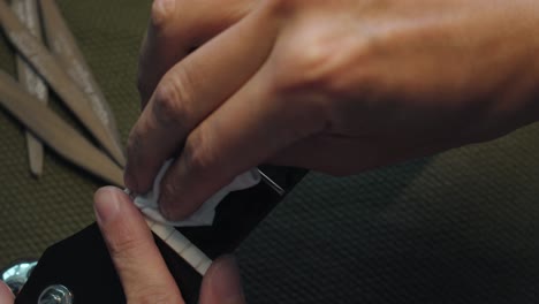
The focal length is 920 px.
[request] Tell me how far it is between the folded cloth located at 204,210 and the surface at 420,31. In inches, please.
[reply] 4.5 inches
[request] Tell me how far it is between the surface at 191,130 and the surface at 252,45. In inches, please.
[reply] 1.7 inches
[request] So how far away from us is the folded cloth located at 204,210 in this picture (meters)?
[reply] 0.370 meters
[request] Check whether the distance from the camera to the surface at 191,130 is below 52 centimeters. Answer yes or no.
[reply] yes
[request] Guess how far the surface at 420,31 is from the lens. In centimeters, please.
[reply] 31.6 centimeters
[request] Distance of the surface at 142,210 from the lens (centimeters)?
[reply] 38.2 centimeters
